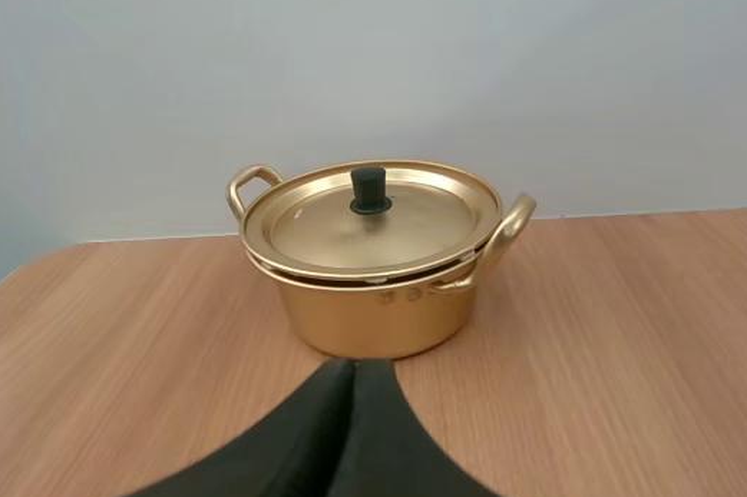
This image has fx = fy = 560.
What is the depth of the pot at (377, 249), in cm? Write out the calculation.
Actual size ≈ 14.3 cm
Edges: (250, 259), (496, 259)
Apparent size = 496 − 250 = 246 px
Distance = focal length × actual size / apparent size = 560 × 14.3 / 246 = 32.6 cm
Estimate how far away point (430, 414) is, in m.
0.30
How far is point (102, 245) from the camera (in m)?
0.51
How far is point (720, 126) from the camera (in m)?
0.46
